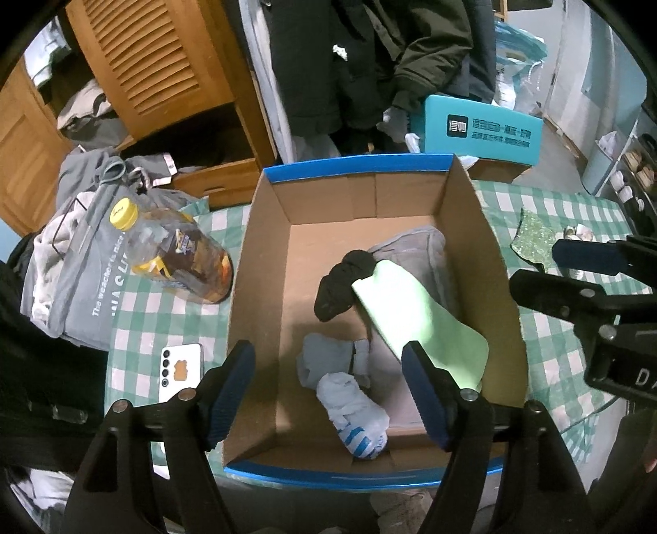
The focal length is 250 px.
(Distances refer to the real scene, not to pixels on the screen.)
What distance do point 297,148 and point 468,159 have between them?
1.462 ft

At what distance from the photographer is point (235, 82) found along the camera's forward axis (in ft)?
1.542

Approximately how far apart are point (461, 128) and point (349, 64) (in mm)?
273

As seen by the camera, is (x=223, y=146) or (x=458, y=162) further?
(x=223, y=146)

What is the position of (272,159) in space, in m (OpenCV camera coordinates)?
(-0.174, -0.374, 0.729)

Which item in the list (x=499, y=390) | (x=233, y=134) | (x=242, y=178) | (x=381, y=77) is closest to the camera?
(x=499, y=390)

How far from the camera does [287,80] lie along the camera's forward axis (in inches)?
15.75

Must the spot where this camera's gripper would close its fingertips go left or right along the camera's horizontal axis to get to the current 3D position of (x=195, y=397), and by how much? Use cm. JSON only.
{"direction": "left", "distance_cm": 4.4}

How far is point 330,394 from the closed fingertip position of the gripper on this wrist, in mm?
104

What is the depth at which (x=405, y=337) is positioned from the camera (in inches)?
8.56

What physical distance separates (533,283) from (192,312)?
38.7cm

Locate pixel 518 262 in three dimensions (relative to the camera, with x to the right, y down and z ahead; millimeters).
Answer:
(280, -21, 290)

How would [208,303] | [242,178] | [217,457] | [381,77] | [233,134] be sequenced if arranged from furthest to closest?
1. [233,134]
2. [242,178]
3. [381,77]
4. [208,303]
5. [217,457]

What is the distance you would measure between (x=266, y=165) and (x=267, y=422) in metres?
0.728

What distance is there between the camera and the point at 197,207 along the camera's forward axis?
0.505 meters

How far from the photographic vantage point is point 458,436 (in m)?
0.055

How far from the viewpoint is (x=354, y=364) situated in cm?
24.9

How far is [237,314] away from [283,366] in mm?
106

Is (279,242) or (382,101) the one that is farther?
(382,101)

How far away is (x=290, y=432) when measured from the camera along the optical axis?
0.790 ft

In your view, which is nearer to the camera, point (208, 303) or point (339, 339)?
point (339, 339)

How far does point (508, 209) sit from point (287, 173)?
349 millimetres

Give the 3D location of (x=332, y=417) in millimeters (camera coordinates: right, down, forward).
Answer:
(5, 125, 200)

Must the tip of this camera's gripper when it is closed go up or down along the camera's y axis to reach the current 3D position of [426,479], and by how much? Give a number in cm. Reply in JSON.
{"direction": "down", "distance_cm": 9.9}

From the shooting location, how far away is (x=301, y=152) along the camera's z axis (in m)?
0.655

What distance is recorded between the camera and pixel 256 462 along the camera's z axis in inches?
6.32

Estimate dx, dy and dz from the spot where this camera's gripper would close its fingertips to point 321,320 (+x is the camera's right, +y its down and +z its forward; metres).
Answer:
(-0.006, 0.015, 0.157)
